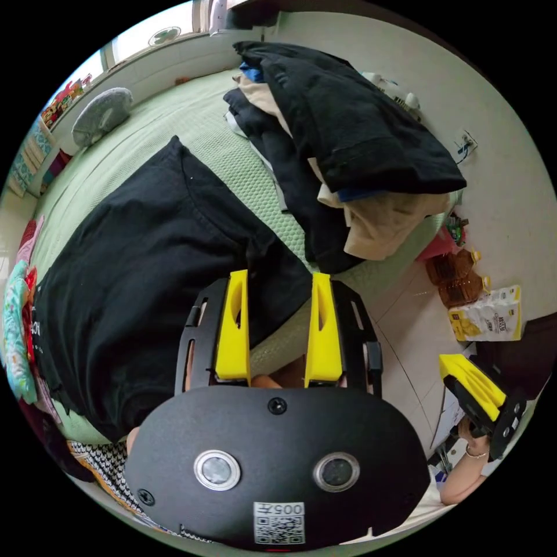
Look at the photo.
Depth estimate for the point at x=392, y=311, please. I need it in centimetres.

About 72.5 cm.

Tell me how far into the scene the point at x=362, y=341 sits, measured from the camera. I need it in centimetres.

Somewhere near 7.4 cm.

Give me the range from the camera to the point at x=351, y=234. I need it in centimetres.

The camera is 15.0 cm from the point at x=351, y=234.

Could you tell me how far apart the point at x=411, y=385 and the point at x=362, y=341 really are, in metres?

Around 1.109 m, point to point.

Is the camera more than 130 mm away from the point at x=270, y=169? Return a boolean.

true

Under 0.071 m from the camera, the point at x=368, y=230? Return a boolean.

false

